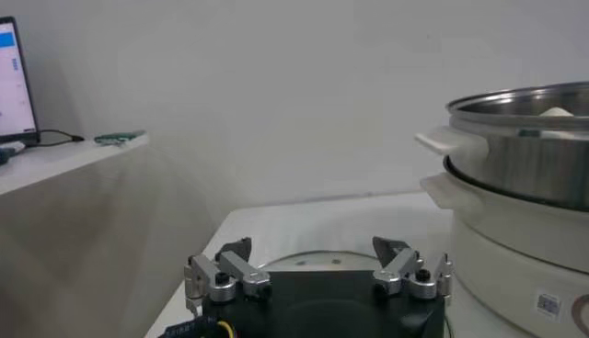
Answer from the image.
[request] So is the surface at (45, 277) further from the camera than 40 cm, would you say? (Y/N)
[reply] Y.
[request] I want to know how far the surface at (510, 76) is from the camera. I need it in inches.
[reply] It's 23.3 in away.
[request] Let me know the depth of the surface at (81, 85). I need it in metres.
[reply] 0.668 m.
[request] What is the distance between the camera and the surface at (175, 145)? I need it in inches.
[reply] It's 27.1 in away.
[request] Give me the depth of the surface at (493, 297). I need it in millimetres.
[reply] Somewhere near 310 mm.
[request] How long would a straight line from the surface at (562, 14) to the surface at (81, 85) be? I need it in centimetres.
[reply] About 98.3 cm.
